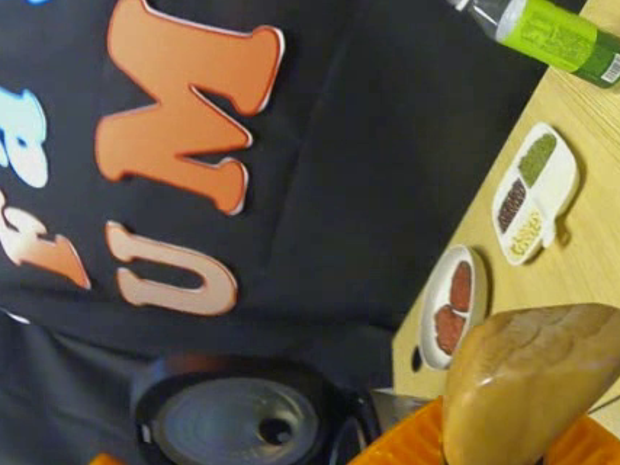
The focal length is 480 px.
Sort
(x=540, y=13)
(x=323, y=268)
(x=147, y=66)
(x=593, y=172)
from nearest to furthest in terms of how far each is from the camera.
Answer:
(x=540, y=13) → (x=593, y=172) → (x=147, y=66) → (x=323, y=268)

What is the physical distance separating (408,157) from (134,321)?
83.1 cm

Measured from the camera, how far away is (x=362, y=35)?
0.60m

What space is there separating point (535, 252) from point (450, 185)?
292mm

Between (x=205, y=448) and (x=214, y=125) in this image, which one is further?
(x=214, y=125)

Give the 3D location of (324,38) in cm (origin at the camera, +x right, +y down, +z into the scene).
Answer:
(0.4, -30.5, 61.1)

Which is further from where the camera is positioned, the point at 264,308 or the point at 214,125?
the point at 264,308

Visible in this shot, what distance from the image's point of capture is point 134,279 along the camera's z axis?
0.99m

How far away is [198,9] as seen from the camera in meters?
0.61

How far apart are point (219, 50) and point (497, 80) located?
1.384 ft

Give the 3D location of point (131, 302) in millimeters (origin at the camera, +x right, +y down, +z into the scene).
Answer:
(-442, 191, 1048)

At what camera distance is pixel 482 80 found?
0.61 m

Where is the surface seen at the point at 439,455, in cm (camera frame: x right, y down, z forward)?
(2.6, 6.4, 10.2)

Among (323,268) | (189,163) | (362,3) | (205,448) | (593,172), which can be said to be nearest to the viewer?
(593,172)

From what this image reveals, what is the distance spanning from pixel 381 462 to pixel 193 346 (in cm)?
112.7

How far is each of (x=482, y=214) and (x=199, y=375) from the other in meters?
0.50

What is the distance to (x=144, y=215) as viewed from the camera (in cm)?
86.6

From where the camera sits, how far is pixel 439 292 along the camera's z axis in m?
0.72

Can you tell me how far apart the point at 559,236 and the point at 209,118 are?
1.813 feet

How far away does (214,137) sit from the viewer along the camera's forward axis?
2.430ft

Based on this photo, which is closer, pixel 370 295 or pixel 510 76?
pixel 510 76

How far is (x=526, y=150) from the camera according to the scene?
0.54 m

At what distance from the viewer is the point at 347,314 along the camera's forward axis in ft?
3.20
